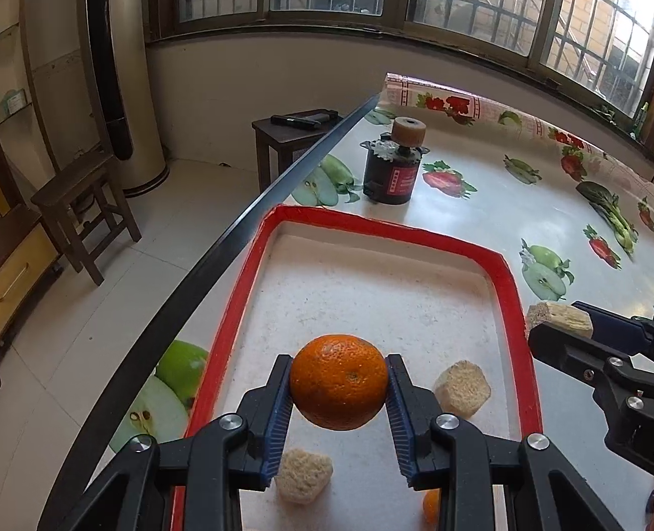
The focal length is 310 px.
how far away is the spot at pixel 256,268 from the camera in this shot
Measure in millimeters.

218mm, roughly.

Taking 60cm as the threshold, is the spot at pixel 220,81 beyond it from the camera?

Yes

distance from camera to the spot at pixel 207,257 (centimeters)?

The spot at pixel 207,257 sits about 25.2cm away.

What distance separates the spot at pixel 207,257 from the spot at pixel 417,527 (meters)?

About 0.254m, straight-line.

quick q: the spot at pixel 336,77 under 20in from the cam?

No

